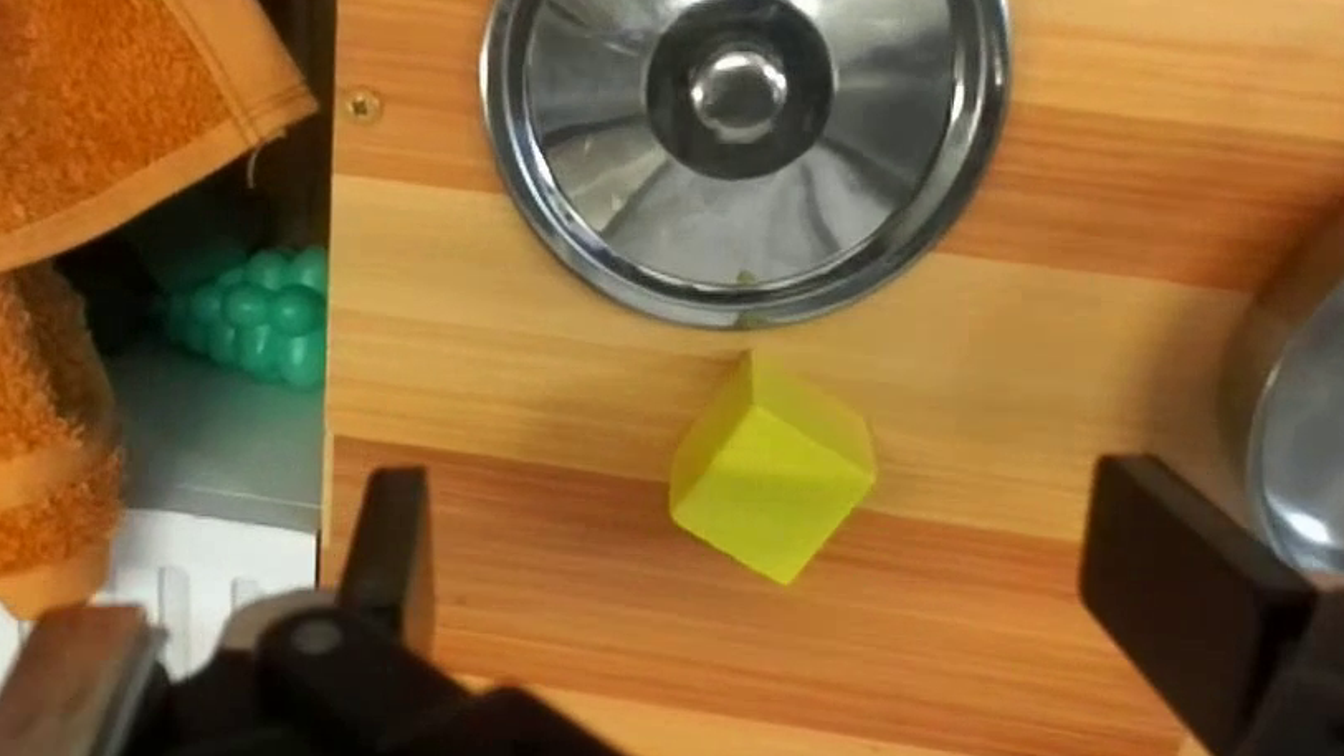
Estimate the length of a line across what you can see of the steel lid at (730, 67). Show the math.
Real span ≈ 10.0 cm
Edge pixels: (480, 67), (1009, 67)
Apparent span = 1009 - 480 = 529 px
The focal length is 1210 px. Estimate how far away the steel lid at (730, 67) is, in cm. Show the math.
Depth = focal length * real span / apparent span = 1210 * 10.0 / 529 = 22.9 cm
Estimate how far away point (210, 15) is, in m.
0.26
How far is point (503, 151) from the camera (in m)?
0.24
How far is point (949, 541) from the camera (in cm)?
26.9
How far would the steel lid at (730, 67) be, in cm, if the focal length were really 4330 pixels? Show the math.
Depth = focal length * real span / apparent span = 4330 * 10.0 / 529 = 81.9 cm
